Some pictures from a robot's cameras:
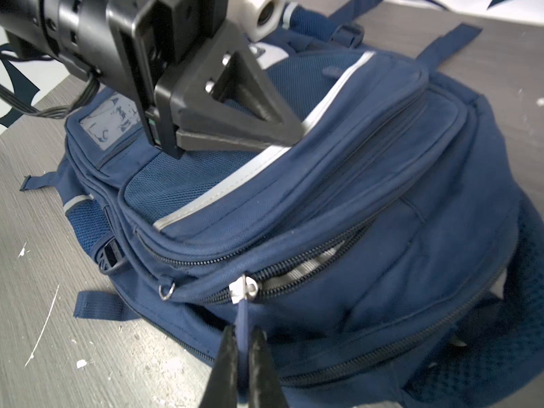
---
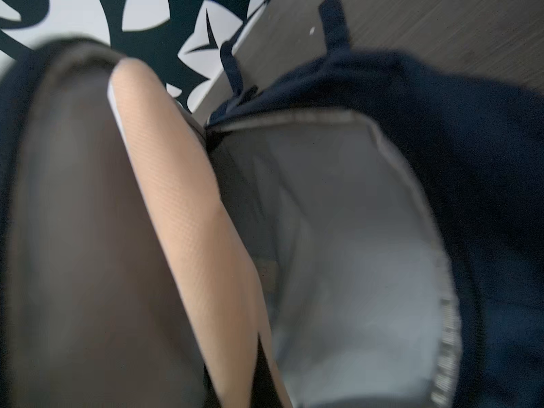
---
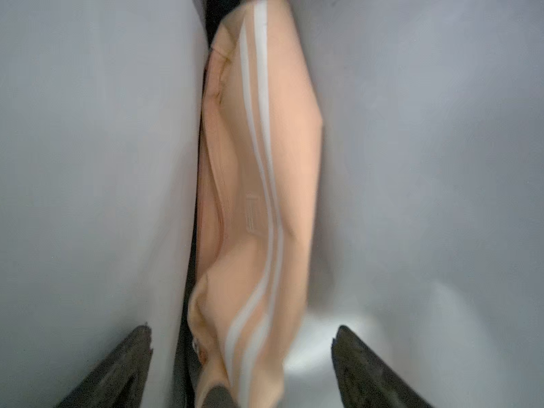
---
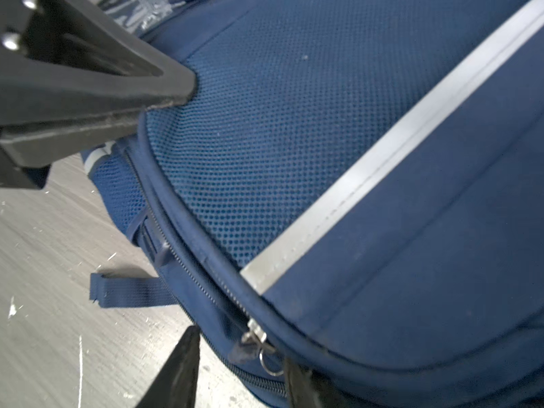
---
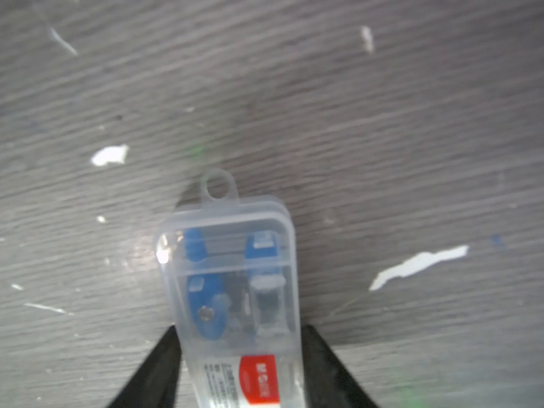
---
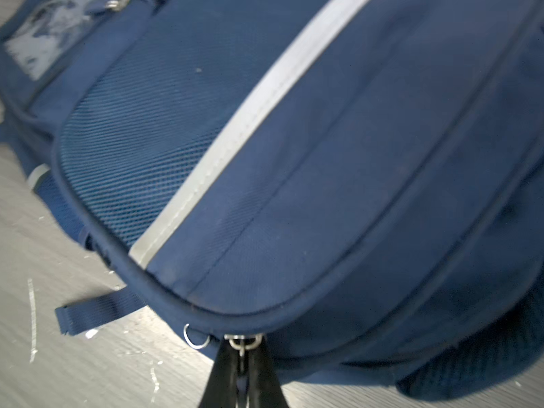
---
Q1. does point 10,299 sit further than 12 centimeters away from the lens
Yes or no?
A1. Yes.

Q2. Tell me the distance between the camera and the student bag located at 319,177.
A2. About 7.6 centimeters.

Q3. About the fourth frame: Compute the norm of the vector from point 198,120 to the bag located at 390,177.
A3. About 7.9 centimeters.

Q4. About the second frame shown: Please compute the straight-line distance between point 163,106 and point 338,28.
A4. About 29.3 centimeters.

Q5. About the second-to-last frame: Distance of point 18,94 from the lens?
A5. About 5.8 centimeters.

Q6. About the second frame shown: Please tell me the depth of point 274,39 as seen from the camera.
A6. About 35.4 centimeters.

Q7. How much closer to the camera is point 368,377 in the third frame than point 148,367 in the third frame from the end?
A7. 11.2 centimeters.

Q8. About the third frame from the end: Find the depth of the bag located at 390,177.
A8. About 8.4 centimeters.

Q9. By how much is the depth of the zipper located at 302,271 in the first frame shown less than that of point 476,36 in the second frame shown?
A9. 8.2 centimeters.

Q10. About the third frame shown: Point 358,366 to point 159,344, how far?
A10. About 10.3 centimeters.

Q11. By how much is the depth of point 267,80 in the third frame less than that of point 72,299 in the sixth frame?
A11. 10.0 centimeters.

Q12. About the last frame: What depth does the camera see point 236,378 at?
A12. About 6.4 centimeters.

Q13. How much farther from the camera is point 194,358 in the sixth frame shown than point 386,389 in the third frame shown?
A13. 12.5 centimeters.

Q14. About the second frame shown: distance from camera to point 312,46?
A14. About 30.7 centimeters.

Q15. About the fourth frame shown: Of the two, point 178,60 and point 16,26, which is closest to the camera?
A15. Point 16,26.

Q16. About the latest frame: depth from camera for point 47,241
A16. About 22.6 centimeters.

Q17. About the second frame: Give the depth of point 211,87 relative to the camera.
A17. About 47.1 centimeters.

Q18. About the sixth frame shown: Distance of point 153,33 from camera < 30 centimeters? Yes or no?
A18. Yes.

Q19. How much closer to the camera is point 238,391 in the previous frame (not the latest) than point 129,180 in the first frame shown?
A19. 8.2 centimeters.

